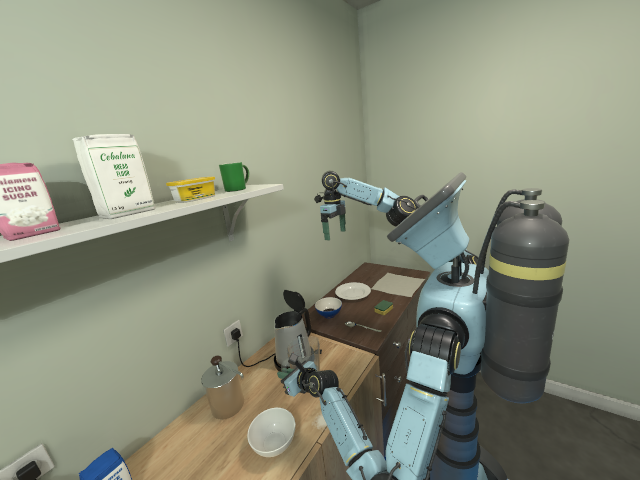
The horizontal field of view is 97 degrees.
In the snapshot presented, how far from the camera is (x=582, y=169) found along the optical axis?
1459 millimetres

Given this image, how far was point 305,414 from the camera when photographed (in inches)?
39.49

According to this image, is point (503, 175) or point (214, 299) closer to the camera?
point (214, 299)

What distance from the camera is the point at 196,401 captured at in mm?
1112

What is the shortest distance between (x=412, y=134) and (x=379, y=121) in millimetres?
251

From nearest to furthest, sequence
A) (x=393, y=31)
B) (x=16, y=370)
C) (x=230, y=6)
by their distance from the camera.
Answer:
1. (x=16, y=370)
2. (x=230, y=6)
3. (x=393, y=31)

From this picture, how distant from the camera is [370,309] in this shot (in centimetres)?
159.4

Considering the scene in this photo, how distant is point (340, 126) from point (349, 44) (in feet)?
1.700

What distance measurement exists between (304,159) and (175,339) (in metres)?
1.030

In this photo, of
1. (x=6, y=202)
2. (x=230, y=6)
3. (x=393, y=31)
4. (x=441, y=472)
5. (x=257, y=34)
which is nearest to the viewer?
(x=6, y=202)

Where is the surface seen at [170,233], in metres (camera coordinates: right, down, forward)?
(-0.509, -0.022, 0.970)

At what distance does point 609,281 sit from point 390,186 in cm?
132.4

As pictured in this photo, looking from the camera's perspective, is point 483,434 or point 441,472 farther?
point 483,434

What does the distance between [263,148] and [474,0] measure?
1.375m

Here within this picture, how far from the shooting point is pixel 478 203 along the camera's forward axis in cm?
177.5

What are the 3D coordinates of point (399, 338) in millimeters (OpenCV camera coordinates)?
(436, 540, 1562)

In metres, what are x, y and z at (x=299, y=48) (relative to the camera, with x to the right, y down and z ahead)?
(-0.102, -0.951, 1.414)

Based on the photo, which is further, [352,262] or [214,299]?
[352,262]

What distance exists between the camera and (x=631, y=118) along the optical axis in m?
1.313

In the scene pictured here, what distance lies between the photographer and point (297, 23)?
1387 mm

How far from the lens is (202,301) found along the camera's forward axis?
109.4 centimetres

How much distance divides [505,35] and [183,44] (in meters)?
1.556

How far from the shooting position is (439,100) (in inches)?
67.81
